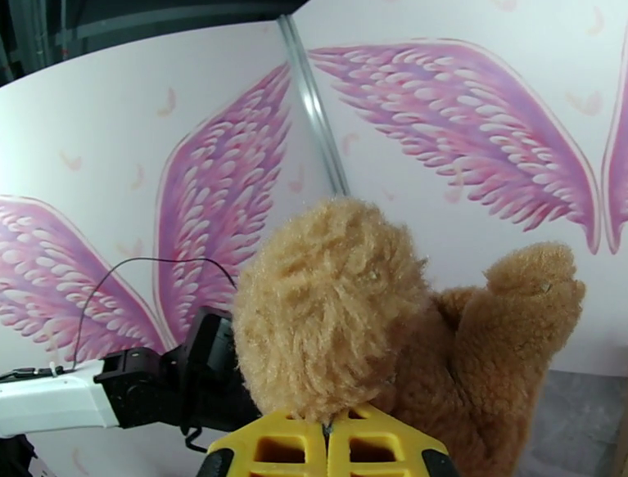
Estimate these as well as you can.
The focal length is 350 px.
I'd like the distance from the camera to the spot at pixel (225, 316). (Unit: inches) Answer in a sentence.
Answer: From the lens, the spot at pixel (225, 316) is about 12.0 in away.
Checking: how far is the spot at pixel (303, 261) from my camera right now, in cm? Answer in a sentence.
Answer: Seen from the camera, the spot at pixel (303, 261) lies at a depth of 7.8 cm.
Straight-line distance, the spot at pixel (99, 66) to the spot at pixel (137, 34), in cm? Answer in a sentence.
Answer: The straight-line distance between the spot at pixel (99, 66) and the spot at pixel (137, 34) is 308.9 cm.
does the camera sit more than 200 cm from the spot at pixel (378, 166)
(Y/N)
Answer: N.
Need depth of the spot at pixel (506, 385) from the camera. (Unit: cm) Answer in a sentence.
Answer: In this image, the depth of the spot at pixel (506, 385) is roughly 9.6 cm.
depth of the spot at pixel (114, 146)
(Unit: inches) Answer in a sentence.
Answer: The distance from the camera to the spot at pixel (114, 146) is 23.0 in.
